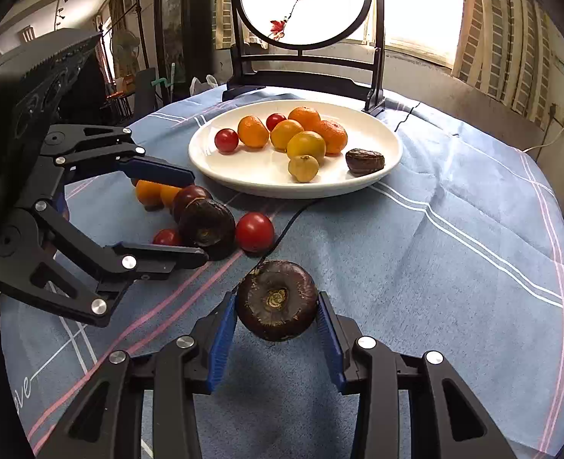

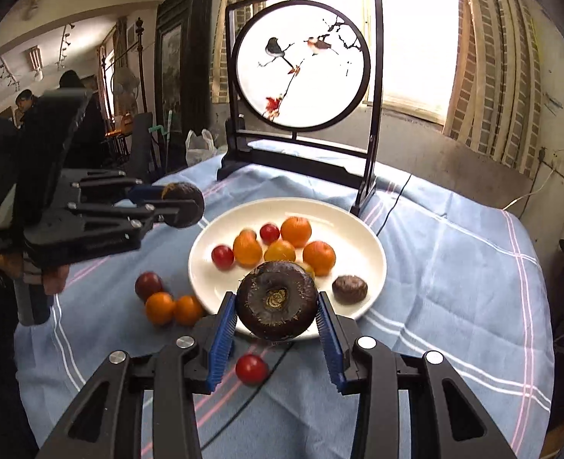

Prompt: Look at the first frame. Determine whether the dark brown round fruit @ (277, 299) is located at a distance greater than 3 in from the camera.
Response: yes

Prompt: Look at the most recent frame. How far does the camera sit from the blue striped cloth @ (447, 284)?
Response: 10.9 in

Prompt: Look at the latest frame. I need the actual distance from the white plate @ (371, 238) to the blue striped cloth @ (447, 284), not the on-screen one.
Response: 5.6 in

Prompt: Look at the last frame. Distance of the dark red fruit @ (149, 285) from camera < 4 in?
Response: no

